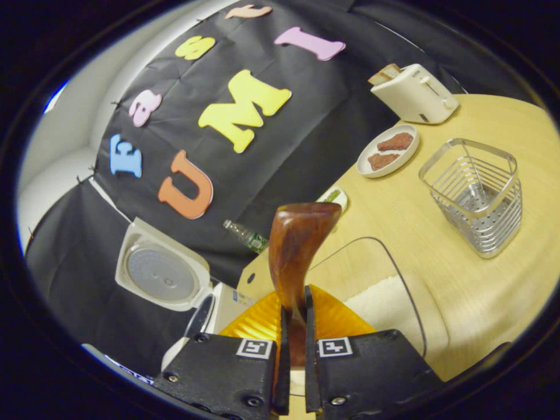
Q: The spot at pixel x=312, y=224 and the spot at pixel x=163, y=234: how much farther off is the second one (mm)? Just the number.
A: 235
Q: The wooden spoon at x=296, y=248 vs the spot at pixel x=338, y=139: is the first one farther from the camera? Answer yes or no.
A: no
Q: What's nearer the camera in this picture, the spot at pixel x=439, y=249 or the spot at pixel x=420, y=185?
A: spot at pixel x=439, y=249
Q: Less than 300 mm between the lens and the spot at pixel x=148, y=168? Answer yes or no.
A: no
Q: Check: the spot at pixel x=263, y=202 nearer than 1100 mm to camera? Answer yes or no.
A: yes
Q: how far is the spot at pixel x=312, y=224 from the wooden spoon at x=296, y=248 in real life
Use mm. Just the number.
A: 16
